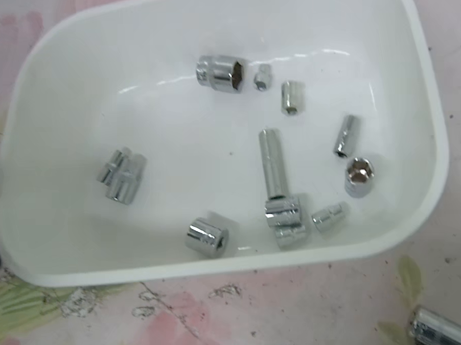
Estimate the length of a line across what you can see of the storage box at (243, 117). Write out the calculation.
Actual span ≈ 24.7 cm
Endpoints: (0, 144), (440, 97)
Span in the image = √((440 − 0)² + (144 − 97)²) = 443 px
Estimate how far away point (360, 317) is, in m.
0.203
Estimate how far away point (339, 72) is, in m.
0.250
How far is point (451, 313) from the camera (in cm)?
19.6
